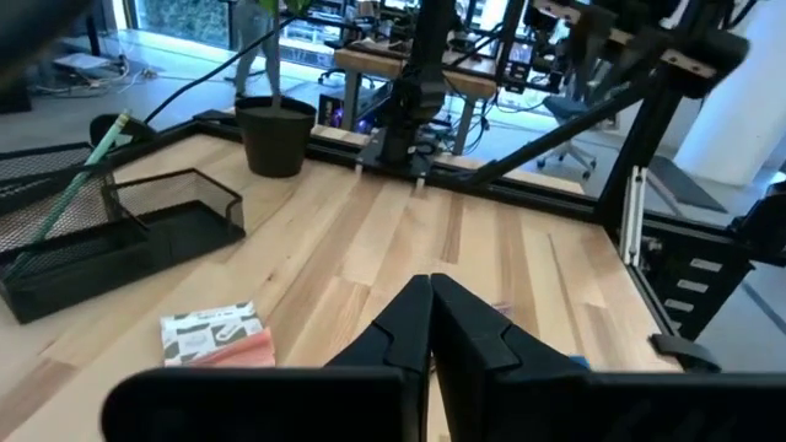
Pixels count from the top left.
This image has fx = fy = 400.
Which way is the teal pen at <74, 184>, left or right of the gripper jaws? left
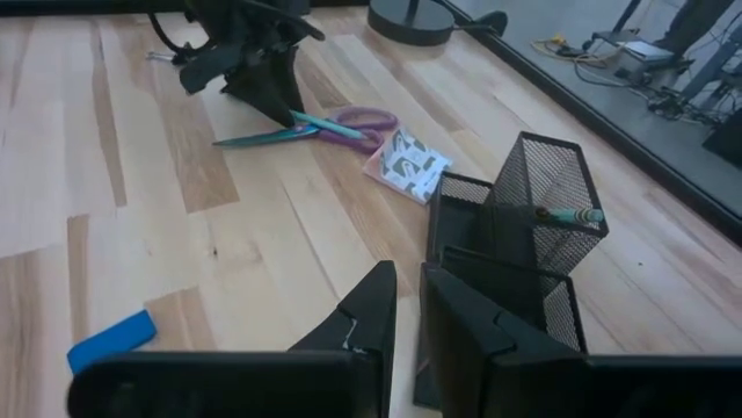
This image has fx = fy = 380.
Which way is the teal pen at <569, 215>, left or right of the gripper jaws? right
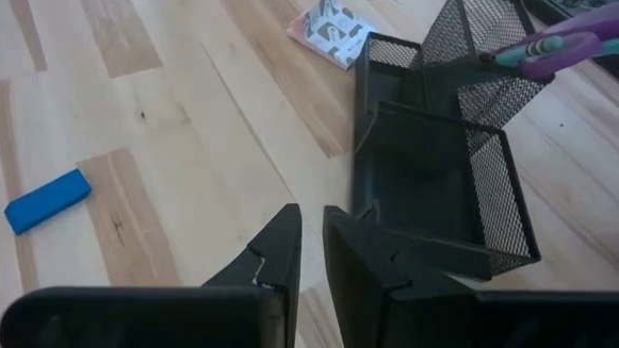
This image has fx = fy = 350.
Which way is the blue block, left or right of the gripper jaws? left
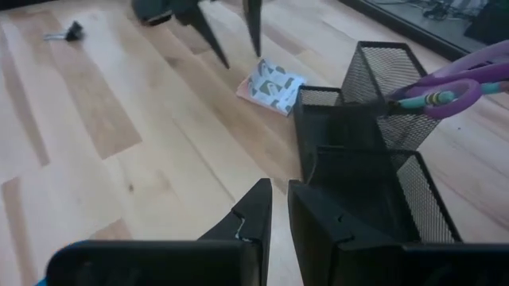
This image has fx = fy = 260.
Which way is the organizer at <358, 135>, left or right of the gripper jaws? right
